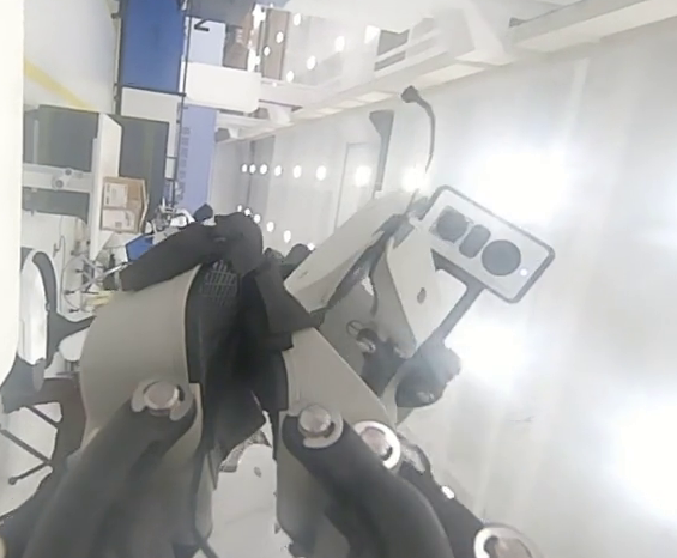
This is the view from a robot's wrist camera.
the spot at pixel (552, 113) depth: 5.2m.
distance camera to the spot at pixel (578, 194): 4.8m.
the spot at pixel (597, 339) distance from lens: 4.6m.
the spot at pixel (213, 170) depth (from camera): 6.5m.
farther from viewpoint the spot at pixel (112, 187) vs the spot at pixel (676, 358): The spot at pixel (676, 358).
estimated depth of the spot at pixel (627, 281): 4.5m.
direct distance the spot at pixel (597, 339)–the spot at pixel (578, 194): 1.2m.
